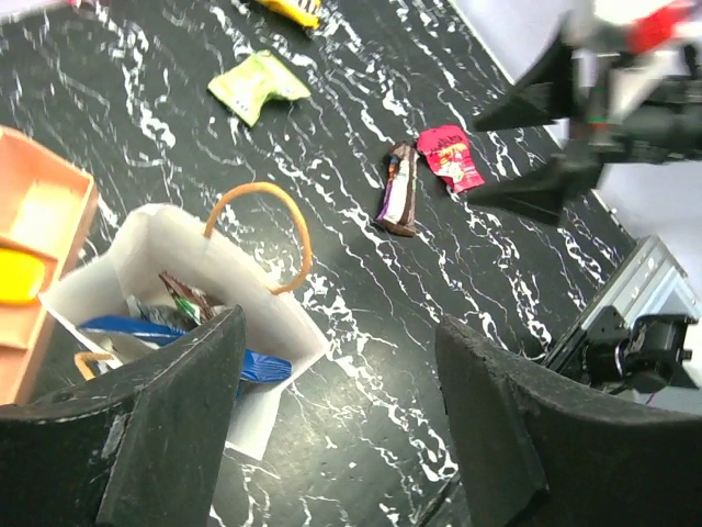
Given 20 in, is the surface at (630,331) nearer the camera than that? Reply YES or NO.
NO
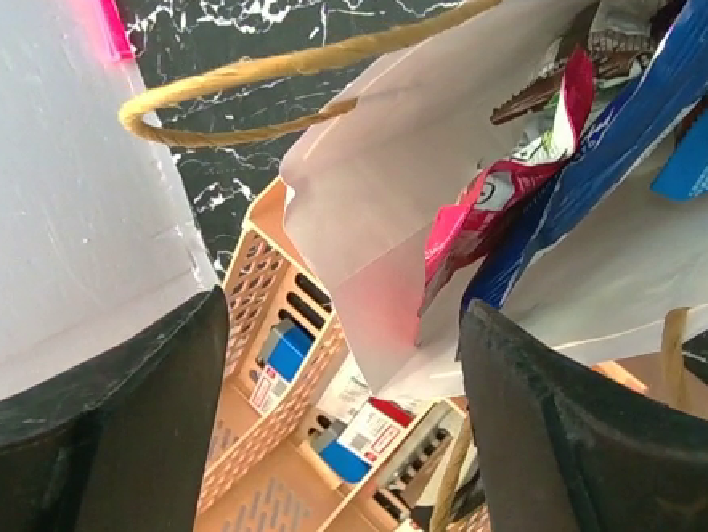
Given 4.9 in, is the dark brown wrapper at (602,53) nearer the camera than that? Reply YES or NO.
NO
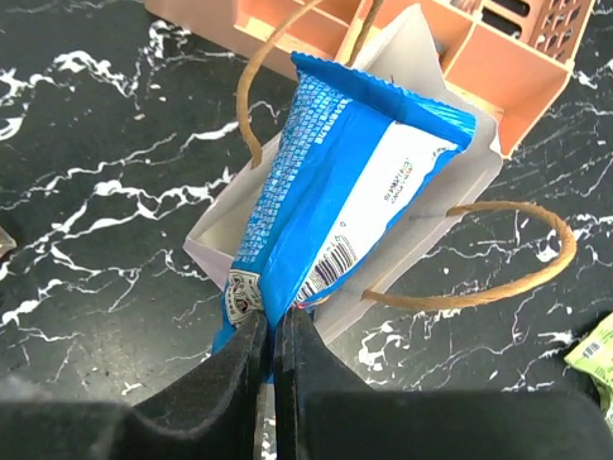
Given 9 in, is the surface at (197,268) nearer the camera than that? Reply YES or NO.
NO
